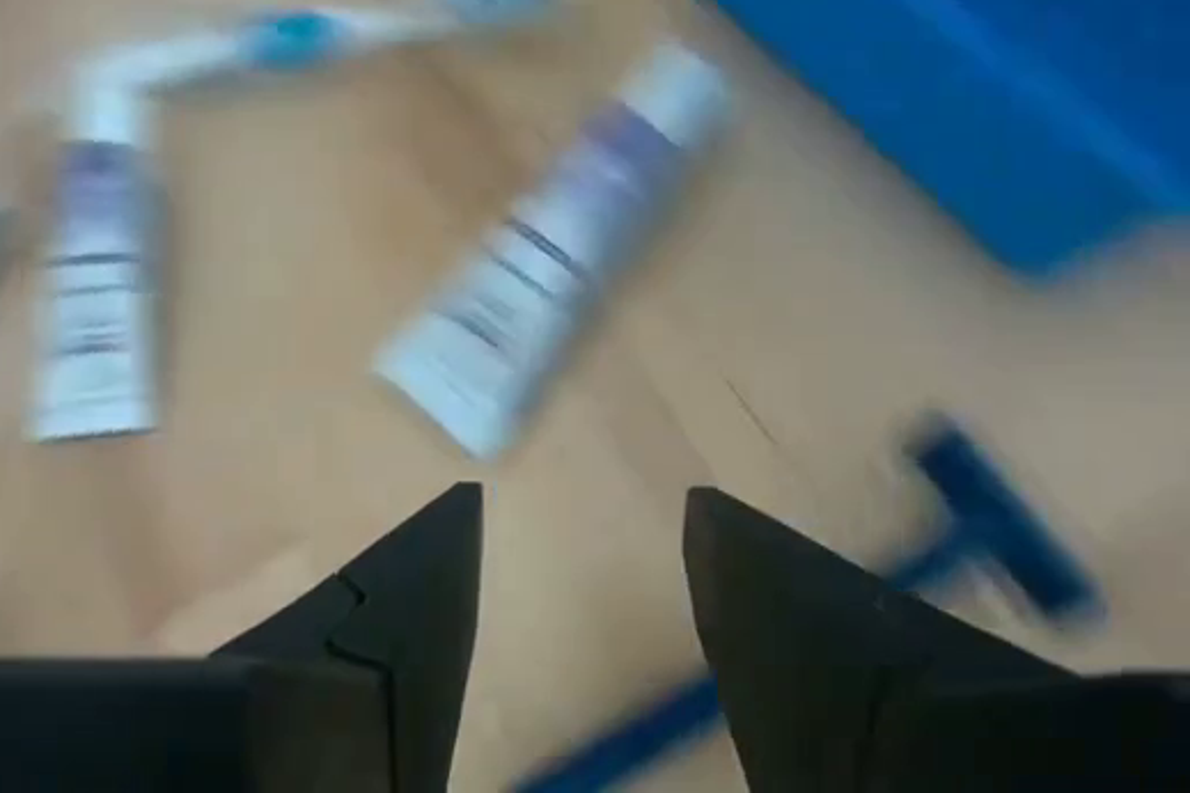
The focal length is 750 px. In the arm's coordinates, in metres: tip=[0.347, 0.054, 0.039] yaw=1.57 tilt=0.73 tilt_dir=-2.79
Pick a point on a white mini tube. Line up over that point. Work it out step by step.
White mini tube: at (556, 244)
Where the gripper would land: (649, 547)
Offset right in the image ≈ -0.016 m
Offset up in the image ≈ 0.065 m
Image right, in the arm's axes = (cos(yaw), sin(yaw)) = (cos(1.57), sin(1.57)) = (0.001, 1.000)
Image up, in the arm's axes = (-sin(yaw), cos(yaw)) = (-1.000, 0.001)
Move = offset right · image right + offset up · image up = -0.016 · (0.001, 1.000) + 0.065 · (-1.000, 0.001) = (-0.065, -0.016) m
Goal = tip + move = (0.347, 0.054) + (-0.065, -0.016) = (0.282, 0.038) m
Length of the move = √((-0.065)² + (-0.016)²) = 0.067 m
Lined up before the move (within 0.02 m)? 0.067 ≥ 0.02, so no
